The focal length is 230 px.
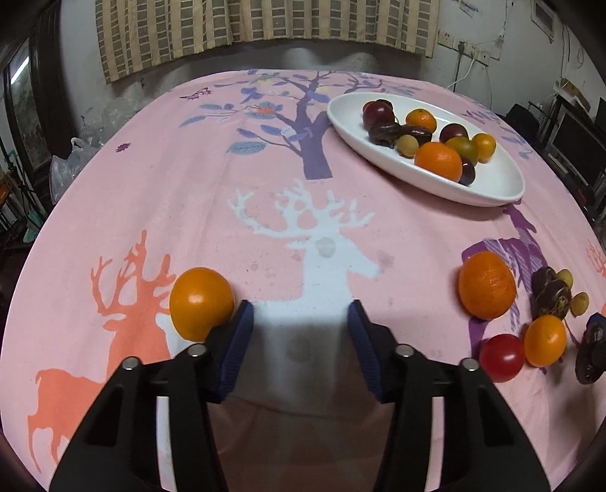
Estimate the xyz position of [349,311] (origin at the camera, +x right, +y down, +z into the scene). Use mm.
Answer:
(26, 33, 119)

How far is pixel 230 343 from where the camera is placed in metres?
0.082

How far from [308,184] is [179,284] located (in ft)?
0.425

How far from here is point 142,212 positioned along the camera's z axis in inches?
6.49

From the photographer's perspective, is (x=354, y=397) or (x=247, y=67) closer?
(x=354, y=397)

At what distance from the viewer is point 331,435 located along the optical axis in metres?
0.084

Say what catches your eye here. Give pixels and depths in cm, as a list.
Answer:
- lone small orange (201, 302): 9.7 cm

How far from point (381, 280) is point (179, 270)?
0.127m

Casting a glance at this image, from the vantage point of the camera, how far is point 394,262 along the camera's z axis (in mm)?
142

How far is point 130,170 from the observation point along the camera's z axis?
204mm

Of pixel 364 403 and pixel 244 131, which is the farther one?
pixel 244 131

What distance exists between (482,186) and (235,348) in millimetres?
277

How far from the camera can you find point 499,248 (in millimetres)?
148

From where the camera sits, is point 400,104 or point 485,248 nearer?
point 485,248

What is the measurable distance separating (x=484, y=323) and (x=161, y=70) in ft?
4.137

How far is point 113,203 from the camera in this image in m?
0.172

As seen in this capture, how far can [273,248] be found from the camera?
0.149m

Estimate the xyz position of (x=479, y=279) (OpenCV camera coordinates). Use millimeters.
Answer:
(102, 17, 102)
